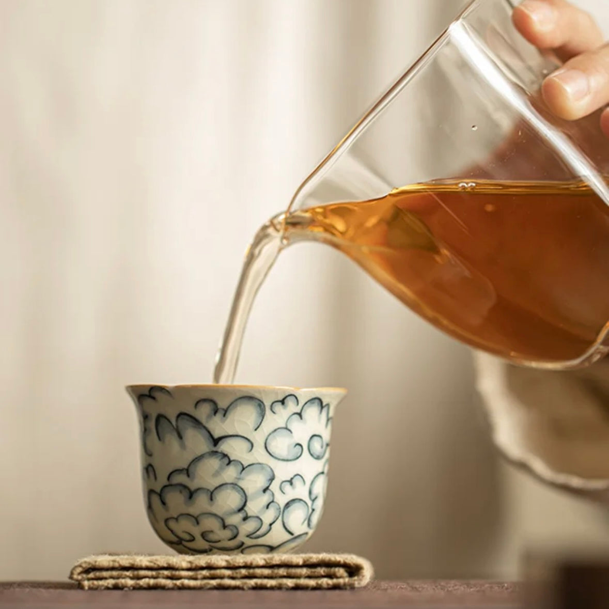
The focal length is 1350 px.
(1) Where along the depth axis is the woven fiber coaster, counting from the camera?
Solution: 39.5 cm
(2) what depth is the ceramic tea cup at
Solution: 43.1 cm
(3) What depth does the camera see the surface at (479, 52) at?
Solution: 41.9 cm
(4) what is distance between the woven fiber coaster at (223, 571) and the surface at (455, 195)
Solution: 13.4 cm
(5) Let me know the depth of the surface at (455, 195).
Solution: 41.8 cm
